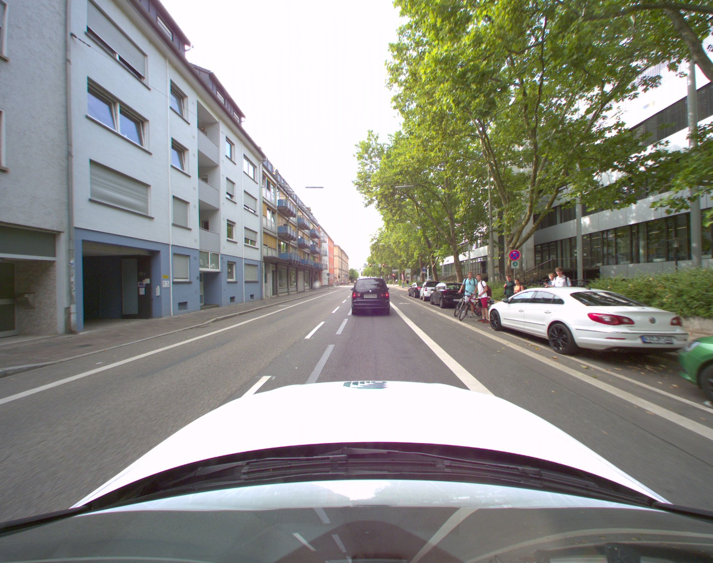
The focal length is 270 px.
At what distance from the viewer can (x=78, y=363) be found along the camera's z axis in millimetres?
5772

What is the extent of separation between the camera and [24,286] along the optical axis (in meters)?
8.18

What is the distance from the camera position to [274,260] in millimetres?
25369

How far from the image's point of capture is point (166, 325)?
34.2ft

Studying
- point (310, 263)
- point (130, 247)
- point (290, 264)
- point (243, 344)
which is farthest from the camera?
point (310, 263)

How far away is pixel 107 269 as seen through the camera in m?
12.1

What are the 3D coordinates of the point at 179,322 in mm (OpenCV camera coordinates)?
(-7735, 1765, 11335)

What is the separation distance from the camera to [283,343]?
268 inches

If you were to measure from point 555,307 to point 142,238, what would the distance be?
14.5 meters

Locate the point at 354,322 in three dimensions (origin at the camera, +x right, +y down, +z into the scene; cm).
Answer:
(-28, 158, 997)

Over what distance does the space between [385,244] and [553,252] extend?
28.4 metres

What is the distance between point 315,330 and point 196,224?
10782 mm

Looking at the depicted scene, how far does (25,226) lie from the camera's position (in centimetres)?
730

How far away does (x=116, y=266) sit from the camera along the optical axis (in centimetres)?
1208

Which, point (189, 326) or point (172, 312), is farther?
point (172, 312)

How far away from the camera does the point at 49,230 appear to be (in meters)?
7.85

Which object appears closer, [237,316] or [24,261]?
[24,261]

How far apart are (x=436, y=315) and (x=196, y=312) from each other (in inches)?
489

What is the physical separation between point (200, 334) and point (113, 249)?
5158mm

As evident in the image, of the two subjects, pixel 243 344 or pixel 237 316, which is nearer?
pixel 243 344

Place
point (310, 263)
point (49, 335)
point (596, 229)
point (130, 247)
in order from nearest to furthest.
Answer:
point (49, 335) < point (130, 247) < point (596, 229) < point (310, 263)

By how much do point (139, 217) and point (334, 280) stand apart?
63.2 metres

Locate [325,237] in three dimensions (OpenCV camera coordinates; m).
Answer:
(-7.12, -8.31, 52.63)
